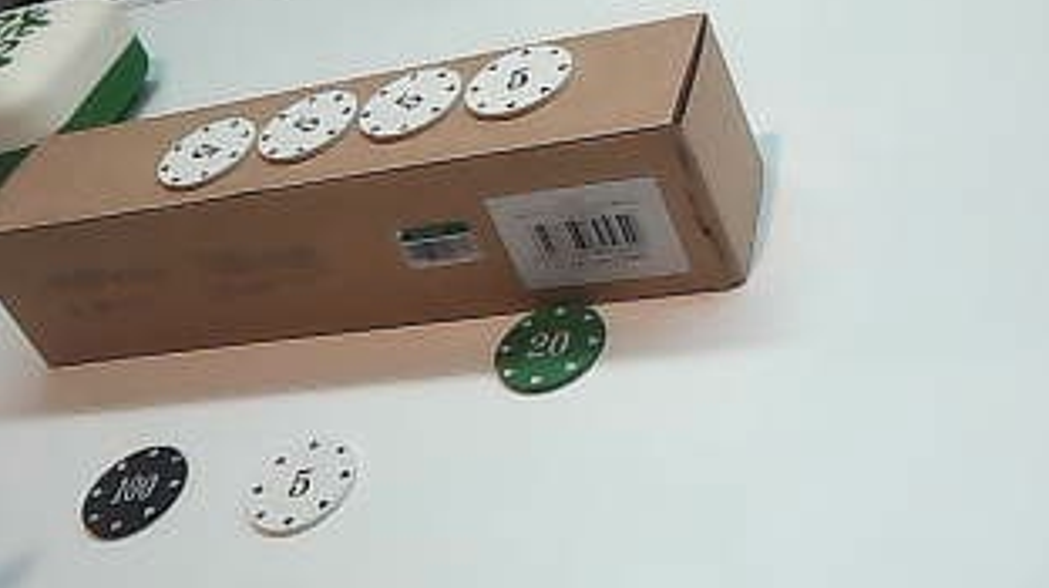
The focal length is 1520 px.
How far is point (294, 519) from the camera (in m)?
0.484
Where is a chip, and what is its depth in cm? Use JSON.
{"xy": [549, 351], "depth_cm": 50.3}
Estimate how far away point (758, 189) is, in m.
0.525
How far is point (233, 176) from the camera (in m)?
0.537
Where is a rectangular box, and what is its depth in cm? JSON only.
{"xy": [364, 223], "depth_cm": 52.0}
